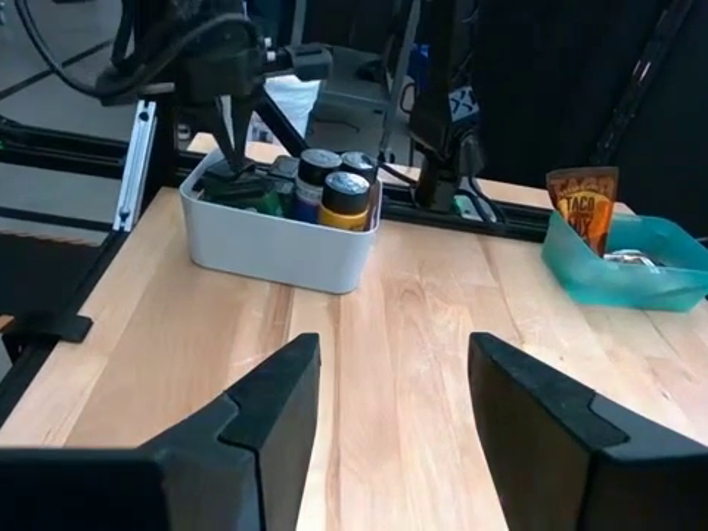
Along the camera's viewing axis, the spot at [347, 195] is 0.435 meters out.
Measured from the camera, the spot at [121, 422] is 0.333 meters away.
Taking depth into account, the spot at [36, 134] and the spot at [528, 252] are 0.660 meters apart.
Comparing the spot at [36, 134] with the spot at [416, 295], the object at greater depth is the spot at [36, 134].
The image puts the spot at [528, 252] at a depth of 0.638 meters.
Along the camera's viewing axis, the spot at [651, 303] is 0.572 meters out.
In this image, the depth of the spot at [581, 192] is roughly 0.577 meters.
